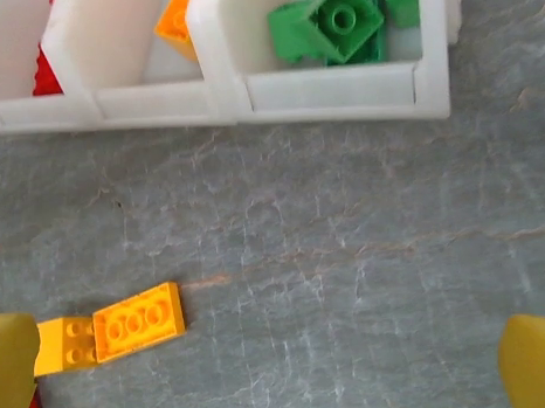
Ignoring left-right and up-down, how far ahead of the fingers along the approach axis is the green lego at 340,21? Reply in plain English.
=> Roughly 0.183 m.
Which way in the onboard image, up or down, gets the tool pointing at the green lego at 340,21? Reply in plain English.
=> Go up.
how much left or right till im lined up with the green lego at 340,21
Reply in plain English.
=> Should be 0.038 m to the right.
